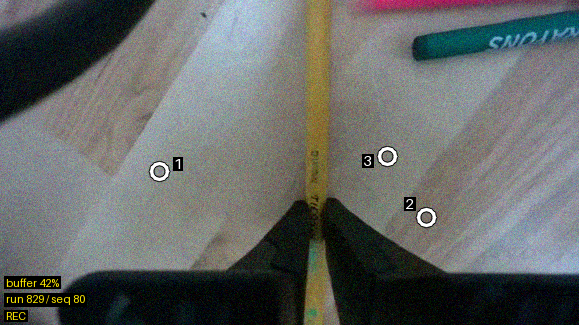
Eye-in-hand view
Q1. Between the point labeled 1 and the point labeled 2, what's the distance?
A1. 3.7 inches.

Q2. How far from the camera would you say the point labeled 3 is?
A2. 3.7 inches.

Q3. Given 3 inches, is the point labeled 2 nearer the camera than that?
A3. No.

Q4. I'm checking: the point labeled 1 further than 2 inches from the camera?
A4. Yes.

